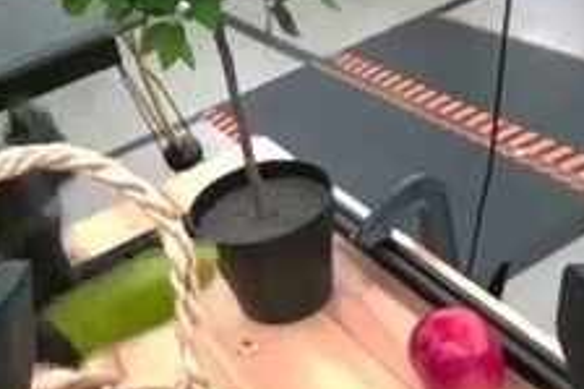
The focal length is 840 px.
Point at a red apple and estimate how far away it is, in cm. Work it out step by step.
Location: (454, 351)
Edges: (423, 381), (494, 333)
Size in the image = sqrt((494 - 423)^2 + (381 - 333)^2) = 86 px
True size ≈ 5.9 cm
Distance from the camera = focal length * true size / size in the image = 840 * 5.9 / 86 = 57.6 cm
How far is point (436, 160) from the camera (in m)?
2.433
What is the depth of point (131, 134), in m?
3.004
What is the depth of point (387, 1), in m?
3.688
